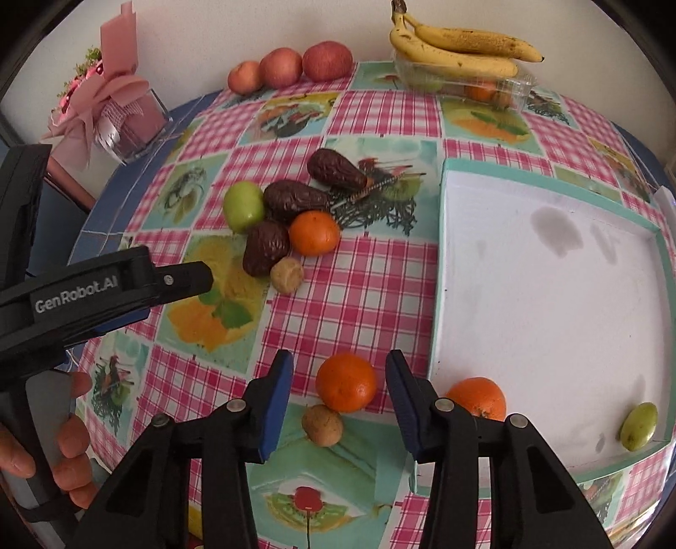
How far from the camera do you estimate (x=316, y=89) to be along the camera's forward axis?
0.980 feet

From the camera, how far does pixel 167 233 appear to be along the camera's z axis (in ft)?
0.816

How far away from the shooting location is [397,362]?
0.338 ft

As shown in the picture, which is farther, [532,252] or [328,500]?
[532,252]

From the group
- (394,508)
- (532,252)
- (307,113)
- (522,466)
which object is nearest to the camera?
(522,466)

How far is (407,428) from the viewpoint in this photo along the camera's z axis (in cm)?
7.6

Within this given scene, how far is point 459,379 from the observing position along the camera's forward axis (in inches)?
5.64

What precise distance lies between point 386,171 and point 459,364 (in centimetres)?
16.9

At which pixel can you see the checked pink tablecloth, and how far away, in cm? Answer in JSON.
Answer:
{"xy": [368, 279], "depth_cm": 18.1}

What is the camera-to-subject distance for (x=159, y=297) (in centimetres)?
10.0

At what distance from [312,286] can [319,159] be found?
0.106 m

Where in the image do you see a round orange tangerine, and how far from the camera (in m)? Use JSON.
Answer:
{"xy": [345, 382], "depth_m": 0.132}

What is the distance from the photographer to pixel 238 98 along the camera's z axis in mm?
343

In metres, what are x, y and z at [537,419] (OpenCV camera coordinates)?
(0.135, 0.087, 0.119)

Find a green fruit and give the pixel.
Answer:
[639, 425]

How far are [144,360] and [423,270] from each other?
0.871ft

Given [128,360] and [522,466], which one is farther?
[128,360]

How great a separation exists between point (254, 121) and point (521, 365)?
0.392 meters

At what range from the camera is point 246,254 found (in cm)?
18.4

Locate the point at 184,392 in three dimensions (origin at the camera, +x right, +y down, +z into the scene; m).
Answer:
(-0.127, 0.085, 0.178)
